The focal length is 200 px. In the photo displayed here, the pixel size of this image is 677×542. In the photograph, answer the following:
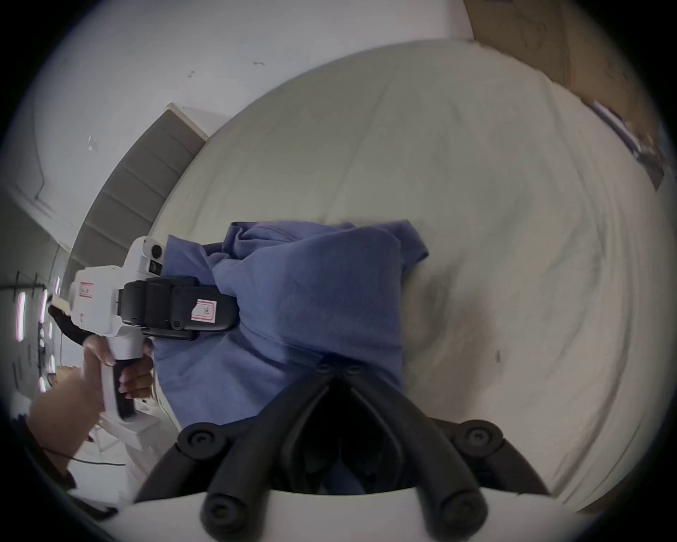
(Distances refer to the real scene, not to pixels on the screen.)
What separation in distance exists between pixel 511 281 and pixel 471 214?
0.051m

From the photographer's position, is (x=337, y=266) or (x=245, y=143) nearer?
(x=337, y=266)

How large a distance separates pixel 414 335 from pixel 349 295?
44mm

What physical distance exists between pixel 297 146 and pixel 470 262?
24.4cm

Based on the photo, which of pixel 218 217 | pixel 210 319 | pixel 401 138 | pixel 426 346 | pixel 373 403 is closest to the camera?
pixel 373 403

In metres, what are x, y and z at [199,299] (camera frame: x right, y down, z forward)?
(-0.109, 0.022, 0.133)

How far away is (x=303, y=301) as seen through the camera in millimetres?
102

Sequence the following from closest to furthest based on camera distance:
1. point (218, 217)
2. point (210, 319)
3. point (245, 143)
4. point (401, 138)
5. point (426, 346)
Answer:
point (426, 346)
point (210, 319)
point (401, 138)
point (218, 217)
point (245, 143)

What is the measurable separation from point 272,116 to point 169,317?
0.475 metres

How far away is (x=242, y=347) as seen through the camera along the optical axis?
12.8cm

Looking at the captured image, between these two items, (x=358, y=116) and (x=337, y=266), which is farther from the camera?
(x=358, y=116)

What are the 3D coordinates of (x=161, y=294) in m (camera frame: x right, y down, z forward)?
(-0.144, 0.019, 0.122)

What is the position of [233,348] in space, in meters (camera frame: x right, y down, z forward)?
(-0.077, 0.057, 0.128)

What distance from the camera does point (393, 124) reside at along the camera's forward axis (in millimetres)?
173

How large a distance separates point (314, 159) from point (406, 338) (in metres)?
0.198

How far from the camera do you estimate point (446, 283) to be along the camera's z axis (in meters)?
0.104

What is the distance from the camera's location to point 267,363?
0.386 ft

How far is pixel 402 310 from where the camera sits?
0.110 m

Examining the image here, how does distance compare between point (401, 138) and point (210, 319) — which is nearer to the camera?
point (210, 319)

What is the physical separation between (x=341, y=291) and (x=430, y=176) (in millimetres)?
113

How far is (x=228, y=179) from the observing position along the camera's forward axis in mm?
295

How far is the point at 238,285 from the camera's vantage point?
0.126 meters

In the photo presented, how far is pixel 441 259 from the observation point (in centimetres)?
11.0
